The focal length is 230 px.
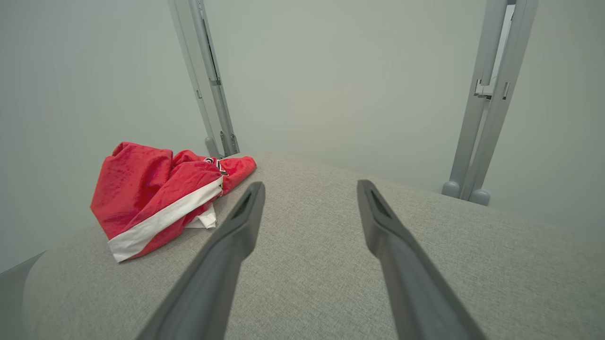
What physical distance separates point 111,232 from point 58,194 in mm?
703

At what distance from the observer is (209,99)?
1.092 metres

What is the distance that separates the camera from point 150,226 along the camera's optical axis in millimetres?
301

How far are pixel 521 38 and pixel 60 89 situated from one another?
3.901 ft

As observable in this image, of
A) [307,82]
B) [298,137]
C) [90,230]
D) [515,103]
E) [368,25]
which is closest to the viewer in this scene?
[90,230]

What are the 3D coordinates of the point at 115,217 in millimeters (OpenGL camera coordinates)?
(-257, -67, -313)

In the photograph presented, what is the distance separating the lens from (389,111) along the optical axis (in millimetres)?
653

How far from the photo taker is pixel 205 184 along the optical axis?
35.8 centimetres

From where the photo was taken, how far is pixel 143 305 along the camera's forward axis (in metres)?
0.254

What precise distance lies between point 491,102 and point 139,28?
3.592ft

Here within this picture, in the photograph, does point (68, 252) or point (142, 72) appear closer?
point (68, 252)

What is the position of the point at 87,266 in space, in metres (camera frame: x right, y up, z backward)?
(-0.308, -0.140, -0.321)

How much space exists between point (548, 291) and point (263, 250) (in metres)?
0.298

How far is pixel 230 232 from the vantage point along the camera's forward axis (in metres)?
0.081

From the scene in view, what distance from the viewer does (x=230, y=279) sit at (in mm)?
71

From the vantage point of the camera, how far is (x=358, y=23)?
61.1cm

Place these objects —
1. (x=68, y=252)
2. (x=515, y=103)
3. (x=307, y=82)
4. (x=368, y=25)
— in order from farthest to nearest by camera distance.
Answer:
(x=307, y=82) → (x=368, y=25) → (x=515, y=103) → (x=68, y=252)

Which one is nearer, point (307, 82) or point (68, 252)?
point (68, 252)

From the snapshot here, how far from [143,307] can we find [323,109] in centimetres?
69.0

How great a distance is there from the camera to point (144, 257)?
317mm

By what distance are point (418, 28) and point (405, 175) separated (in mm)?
386

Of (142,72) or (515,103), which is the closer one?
(515,103)

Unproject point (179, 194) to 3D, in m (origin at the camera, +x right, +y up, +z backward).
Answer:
(-0.172, -0.036, -0.326)
